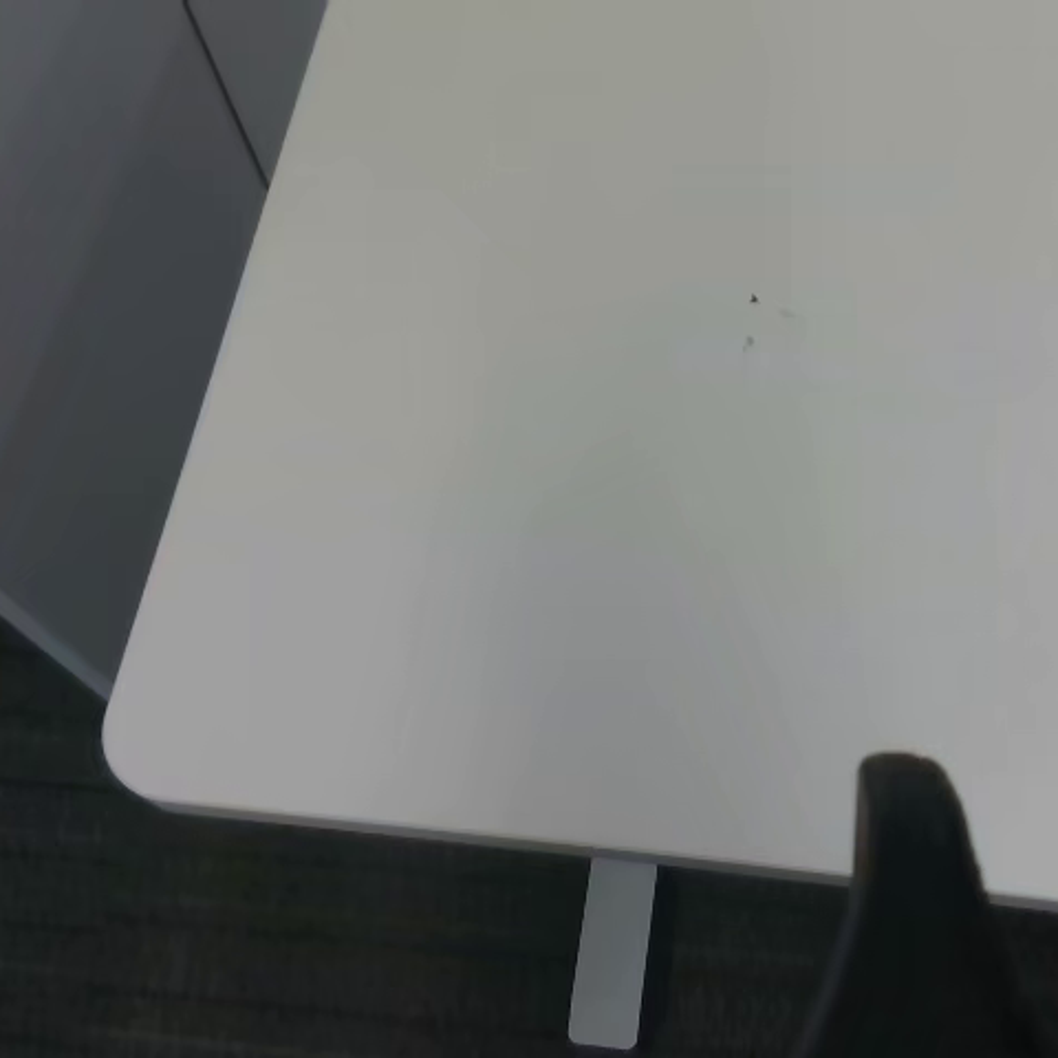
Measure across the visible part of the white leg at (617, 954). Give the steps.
Real span ~ 6.3 cm
Edge pixels: (579, 950), (645, 958)
Span in the image = sqrt((645 - 579)**2 + (958 - 950)**2) = 66 px
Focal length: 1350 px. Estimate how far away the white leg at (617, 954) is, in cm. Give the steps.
Distance = focal length * real span / span in the image = 1350 * 6.3 / 66 = 128.9 cm
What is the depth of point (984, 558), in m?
0.529
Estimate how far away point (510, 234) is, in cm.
60.9
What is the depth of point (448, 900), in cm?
133.3
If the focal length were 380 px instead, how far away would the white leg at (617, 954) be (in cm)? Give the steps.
Distance = focal length * real span / span in the image = 380 * 6.3 / 66 = 36.3 cm
